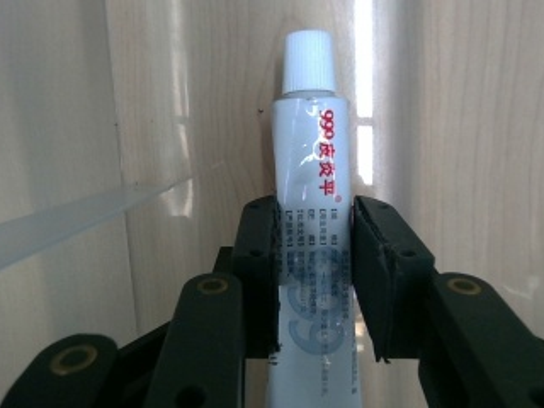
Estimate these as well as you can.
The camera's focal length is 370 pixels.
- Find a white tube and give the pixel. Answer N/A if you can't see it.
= (310,211)
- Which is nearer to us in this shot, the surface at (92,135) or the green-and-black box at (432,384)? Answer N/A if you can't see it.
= N/A
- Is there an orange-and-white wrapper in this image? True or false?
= false
